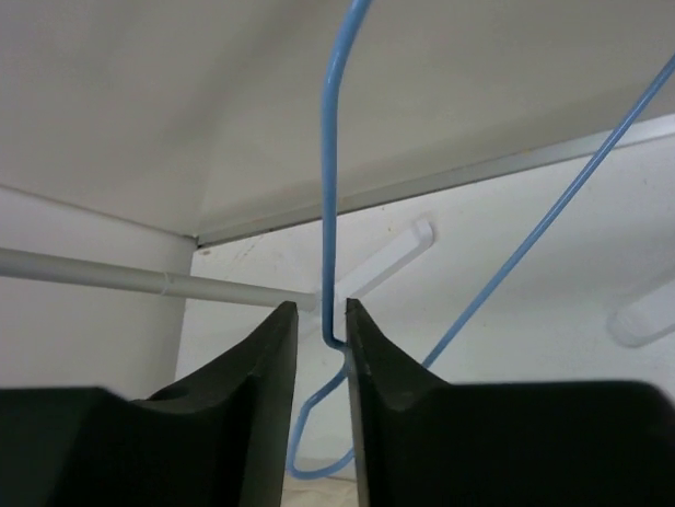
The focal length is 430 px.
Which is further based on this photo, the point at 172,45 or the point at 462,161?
the point at 462,161

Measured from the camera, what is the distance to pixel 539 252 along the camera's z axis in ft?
1.409

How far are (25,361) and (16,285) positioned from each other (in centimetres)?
13.6

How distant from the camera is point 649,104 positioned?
1.216 ft

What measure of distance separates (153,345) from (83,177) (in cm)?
40.0

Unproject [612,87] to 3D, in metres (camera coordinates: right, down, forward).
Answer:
(0.227, -0.138, 0.354)

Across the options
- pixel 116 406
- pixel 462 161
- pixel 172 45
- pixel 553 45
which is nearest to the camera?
pixel 116 406

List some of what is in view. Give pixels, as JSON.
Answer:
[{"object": "hanger", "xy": [333, 150]}]

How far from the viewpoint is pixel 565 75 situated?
1.132ft

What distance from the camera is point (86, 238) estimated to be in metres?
0.847

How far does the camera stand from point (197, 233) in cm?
94.2

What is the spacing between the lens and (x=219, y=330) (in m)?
0.792

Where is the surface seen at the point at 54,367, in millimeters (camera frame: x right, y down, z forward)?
(-519, 208, 783)

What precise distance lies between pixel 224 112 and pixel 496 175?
0.995ft

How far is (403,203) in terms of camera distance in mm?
563

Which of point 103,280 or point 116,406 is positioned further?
point 103,280

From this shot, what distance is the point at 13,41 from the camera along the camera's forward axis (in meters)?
0.368

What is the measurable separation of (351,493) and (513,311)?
266 millimetres
